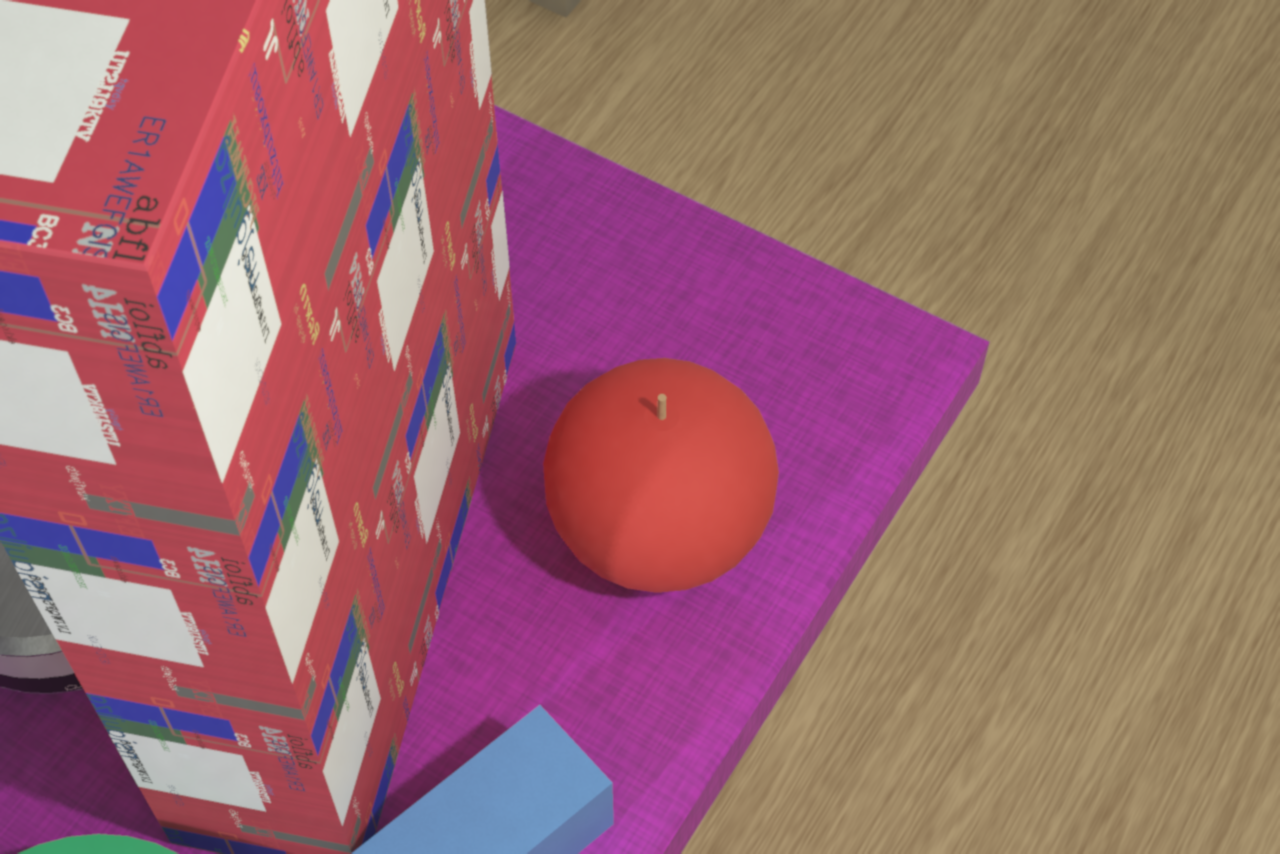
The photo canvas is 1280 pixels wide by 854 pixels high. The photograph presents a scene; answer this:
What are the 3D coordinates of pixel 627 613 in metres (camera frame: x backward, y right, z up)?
(-0.624, -0.004, -0.059)

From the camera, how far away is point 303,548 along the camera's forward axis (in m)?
0.45

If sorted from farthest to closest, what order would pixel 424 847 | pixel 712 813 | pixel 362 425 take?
pixel 712 813 → pixel 424 847 → pixel 362 425

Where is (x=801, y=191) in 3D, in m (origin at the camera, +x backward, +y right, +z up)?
(-1.854, 0.153, 0.223)

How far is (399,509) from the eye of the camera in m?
0.54

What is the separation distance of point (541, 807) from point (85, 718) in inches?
6.01

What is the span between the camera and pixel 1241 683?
1579 millimetres

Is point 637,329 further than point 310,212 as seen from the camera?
Yes

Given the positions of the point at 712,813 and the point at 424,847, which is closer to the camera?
the point at 424,847

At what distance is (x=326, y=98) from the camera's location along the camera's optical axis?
409 mm

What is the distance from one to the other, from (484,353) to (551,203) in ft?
0.35

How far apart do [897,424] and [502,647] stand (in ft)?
0.51

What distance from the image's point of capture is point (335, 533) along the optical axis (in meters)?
0.48

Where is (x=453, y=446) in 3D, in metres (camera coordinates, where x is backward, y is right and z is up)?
(-0.601, -0.057, -0.006)

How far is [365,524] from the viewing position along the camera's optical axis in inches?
19.91

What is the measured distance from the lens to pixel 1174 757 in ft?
5.07

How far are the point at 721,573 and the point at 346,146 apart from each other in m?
0.22

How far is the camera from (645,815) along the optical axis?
58.7 centimetres

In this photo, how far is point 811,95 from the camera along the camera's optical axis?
191.9 centimetres

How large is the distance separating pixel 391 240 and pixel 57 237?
0.16 metres

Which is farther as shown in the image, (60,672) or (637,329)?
(637,329)

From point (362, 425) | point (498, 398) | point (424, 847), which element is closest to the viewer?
point (362, 425)

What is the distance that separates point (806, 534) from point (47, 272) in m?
0.35
